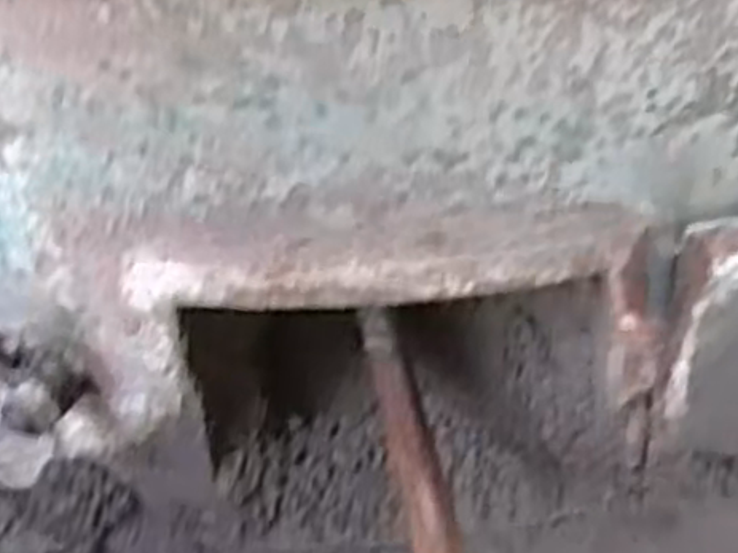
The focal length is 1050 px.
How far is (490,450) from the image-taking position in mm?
1000

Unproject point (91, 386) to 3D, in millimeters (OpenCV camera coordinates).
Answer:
(-226, 88, 910)

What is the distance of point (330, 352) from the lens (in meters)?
1.04

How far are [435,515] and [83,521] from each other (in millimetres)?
364

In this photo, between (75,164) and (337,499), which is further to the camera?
(337,499)

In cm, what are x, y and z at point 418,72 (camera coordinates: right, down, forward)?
(3.2, -13.2, 67.1)

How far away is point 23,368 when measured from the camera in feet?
2.93

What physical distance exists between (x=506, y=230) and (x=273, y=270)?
0.571 feet

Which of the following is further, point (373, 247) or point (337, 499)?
point (337, 499)

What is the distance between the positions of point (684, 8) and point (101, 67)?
388 mm

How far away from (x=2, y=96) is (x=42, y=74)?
0.04m

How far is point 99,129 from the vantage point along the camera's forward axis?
72.2cm

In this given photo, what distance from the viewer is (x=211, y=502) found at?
0.98m

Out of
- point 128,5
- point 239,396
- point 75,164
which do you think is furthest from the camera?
point 239,396

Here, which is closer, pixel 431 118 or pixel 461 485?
pixel 431 118

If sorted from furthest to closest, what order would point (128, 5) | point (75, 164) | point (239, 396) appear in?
point (239, 396) → point (75, 164) → point (128, 5)

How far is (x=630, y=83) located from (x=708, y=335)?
279mm

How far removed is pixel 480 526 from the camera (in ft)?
3.25

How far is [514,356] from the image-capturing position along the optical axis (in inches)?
39.64

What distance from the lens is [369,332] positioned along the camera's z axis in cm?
97.9

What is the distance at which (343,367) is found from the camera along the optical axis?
1.04m

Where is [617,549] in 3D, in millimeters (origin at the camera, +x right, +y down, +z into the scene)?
(241, 260, 1031)

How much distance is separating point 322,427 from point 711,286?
38.1 centimetres
